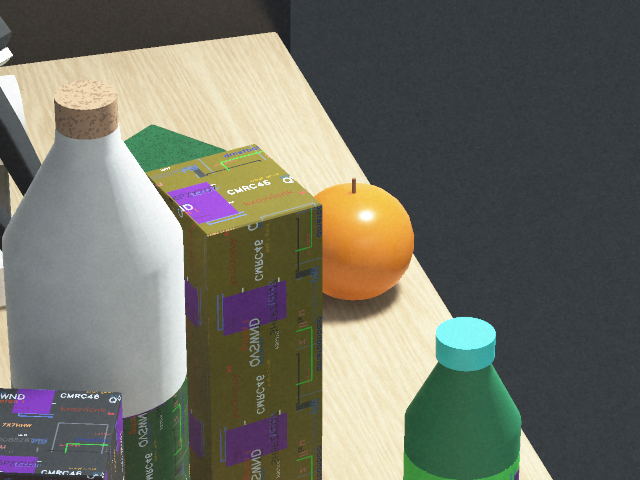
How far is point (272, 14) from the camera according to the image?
205.0 centimetres

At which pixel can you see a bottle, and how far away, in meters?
[101,283], 1.307 meters

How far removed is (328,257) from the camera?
5.563 feet

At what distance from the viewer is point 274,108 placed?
195.4 centimetres

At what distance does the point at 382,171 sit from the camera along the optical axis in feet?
12.472

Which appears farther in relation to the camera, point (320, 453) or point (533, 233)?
point (533, 233)

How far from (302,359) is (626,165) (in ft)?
7.807

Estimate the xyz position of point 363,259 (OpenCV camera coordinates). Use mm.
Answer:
(27, 12, 1693)

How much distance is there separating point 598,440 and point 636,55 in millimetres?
1006

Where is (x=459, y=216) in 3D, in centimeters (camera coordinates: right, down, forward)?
(18.6, -3.1, 369.6)

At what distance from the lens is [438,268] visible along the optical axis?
3581 millimetres

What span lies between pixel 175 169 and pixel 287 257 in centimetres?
8.0

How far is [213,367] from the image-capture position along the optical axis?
4.772 feet

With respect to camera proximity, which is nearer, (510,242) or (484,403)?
(484,403)

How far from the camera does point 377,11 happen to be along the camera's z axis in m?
4.231

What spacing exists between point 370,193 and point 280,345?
0.857 feet

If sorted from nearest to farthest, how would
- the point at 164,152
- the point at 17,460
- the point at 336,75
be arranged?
the point at 17,460, the point at 164,152, the point at 336,75

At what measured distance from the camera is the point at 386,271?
5.585 feet
